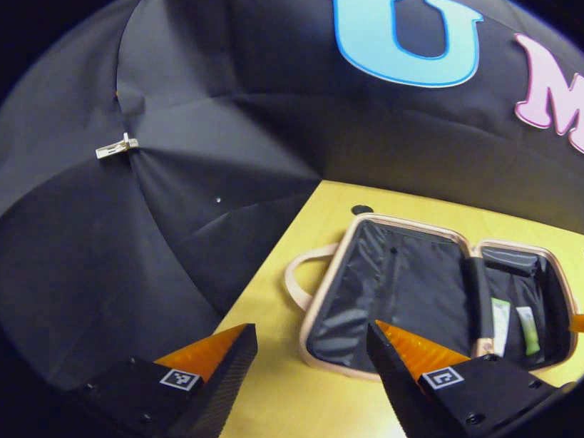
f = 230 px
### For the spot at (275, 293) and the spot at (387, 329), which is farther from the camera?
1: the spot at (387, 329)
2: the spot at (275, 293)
2

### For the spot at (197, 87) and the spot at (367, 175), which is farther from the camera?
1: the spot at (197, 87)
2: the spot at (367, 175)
2

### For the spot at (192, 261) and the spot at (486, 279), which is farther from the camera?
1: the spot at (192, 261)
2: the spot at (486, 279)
1

